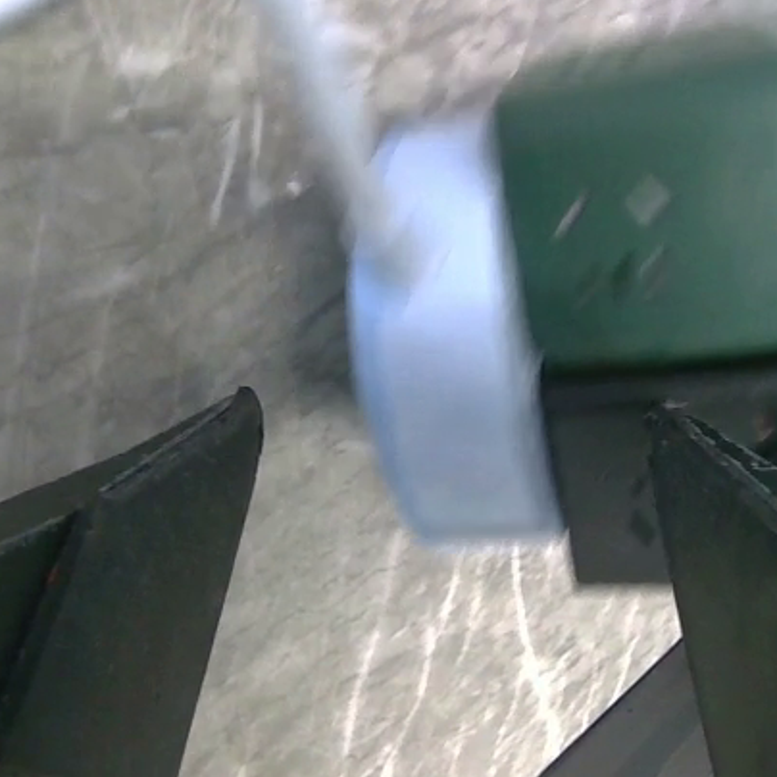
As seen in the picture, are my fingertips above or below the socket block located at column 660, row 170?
Below
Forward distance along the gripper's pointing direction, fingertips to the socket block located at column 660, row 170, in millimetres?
~23 millimetres
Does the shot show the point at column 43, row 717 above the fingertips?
No
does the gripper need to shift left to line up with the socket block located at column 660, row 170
No
